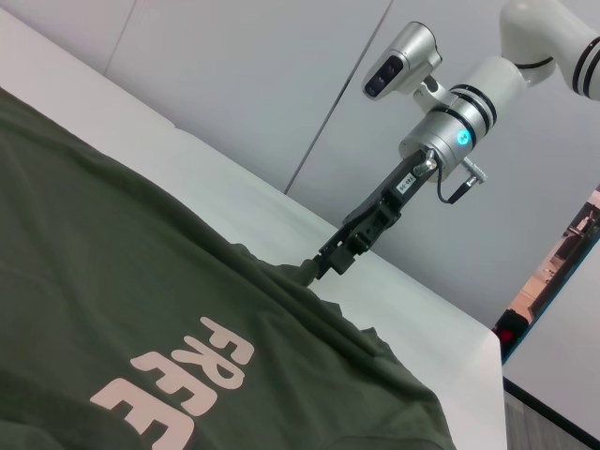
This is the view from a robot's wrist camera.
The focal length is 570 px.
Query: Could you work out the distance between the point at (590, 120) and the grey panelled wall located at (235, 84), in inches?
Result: 20
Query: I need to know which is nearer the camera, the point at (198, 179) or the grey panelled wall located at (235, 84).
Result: point at (198, 179)
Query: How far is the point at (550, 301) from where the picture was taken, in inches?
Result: 88
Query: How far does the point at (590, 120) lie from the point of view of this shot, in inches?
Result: 31
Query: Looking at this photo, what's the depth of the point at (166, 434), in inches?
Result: 12
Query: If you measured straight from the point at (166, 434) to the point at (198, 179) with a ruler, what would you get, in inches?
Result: 18
